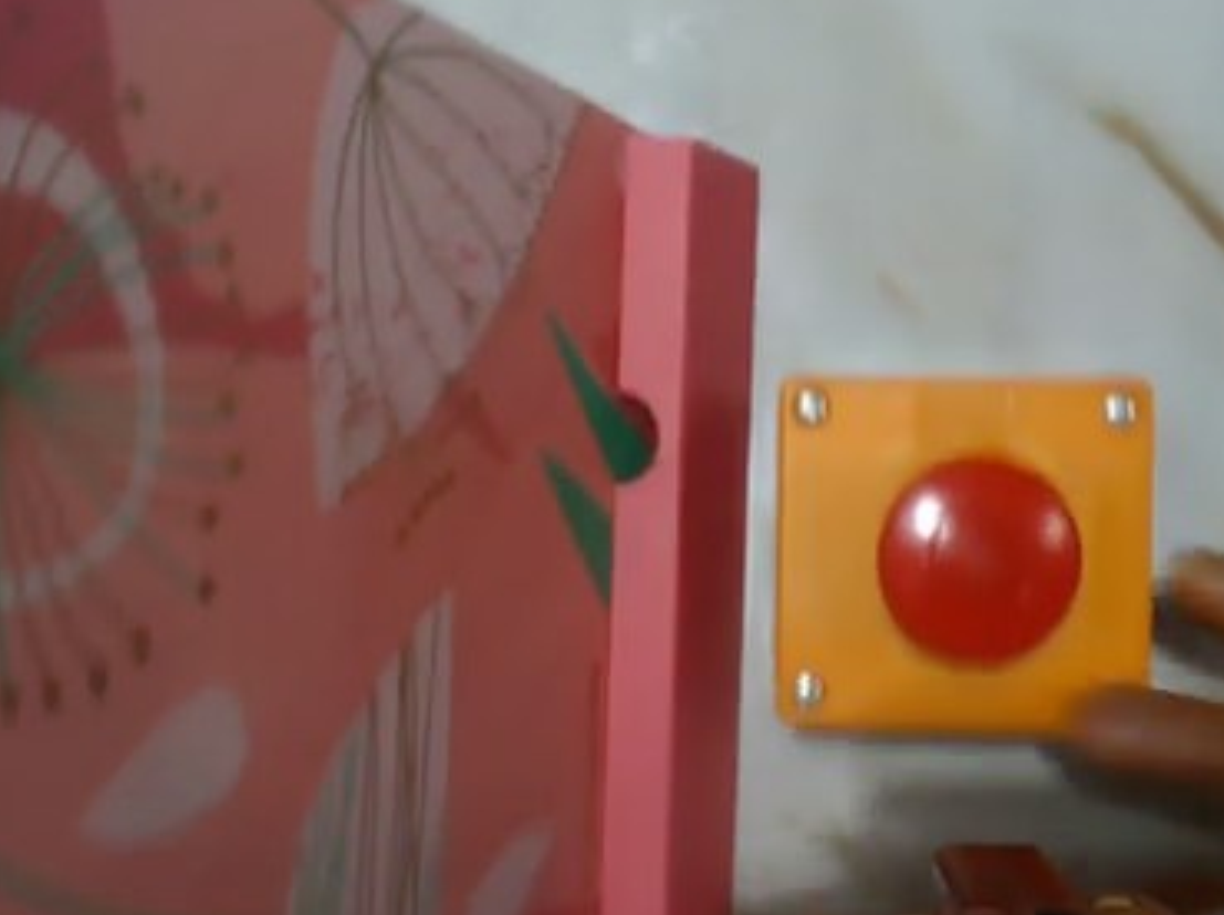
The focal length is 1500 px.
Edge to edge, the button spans 1.6 inches.
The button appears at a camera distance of 11.9 inches.
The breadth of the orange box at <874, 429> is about 3.1 inches.
